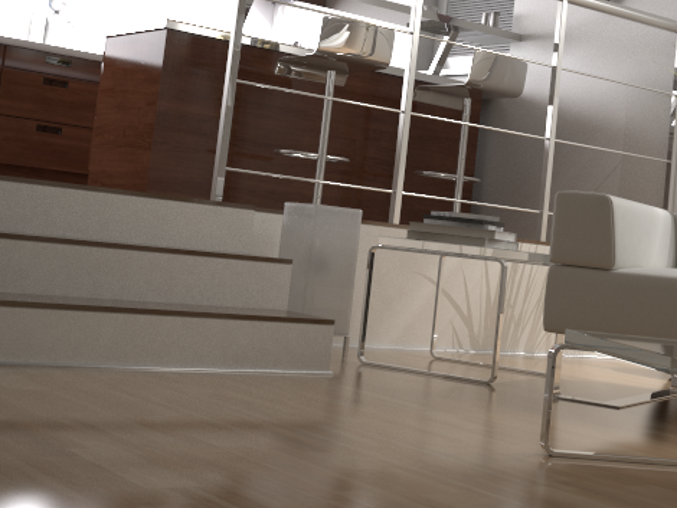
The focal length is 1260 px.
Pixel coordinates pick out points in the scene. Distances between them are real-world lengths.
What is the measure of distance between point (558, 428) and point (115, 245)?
1.29 m

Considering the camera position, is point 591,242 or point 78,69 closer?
point 591,242

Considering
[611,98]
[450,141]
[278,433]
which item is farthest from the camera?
[450,141]

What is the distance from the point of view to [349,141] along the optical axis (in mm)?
6066

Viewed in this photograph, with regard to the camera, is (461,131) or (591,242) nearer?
(591,242)

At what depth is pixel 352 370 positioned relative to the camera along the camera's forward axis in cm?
377

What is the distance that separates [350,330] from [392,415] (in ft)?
5.47

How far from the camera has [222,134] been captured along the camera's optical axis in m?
4.23

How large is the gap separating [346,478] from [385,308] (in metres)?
2.56

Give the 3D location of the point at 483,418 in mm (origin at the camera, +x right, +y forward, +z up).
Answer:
(341, 3021, -380)

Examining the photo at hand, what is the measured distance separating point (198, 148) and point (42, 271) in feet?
7.54

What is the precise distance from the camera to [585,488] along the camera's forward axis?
224 centimetres

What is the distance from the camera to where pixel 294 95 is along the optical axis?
231 inches

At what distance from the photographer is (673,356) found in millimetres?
2092

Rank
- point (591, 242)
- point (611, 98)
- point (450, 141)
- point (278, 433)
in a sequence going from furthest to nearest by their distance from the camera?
1. point (450, 141)
2. point (611, 98)
3. point (591, 242)
4. point (278, 433)

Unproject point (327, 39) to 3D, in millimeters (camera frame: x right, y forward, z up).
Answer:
(-46, 5247, 902)

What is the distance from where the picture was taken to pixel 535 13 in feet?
20.8

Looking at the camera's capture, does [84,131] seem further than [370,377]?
Yes

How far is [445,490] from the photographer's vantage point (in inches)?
82.4

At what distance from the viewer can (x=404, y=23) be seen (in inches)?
247

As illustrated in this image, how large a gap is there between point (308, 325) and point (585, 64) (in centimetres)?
301

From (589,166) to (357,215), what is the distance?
7.08 feet

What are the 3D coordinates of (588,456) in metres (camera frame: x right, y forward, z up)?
(0.50, 2.56, -0.40)
